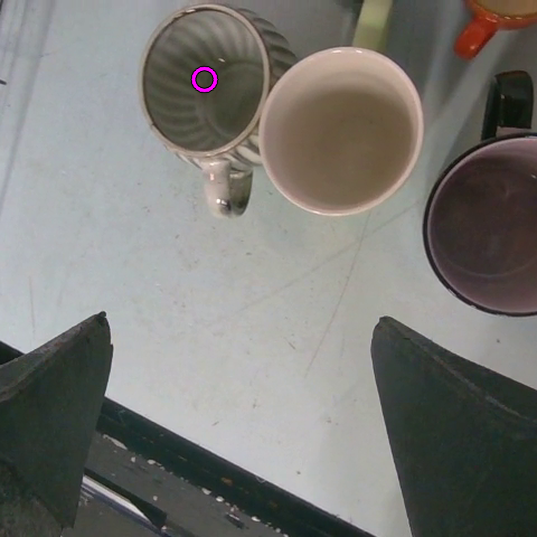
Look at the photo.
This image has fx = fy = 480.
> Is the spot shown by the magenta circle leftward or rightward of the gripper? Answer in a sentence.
I'm going with left.
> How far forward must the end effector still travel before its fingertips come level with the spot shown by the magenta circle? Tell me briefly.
0.241 m more.
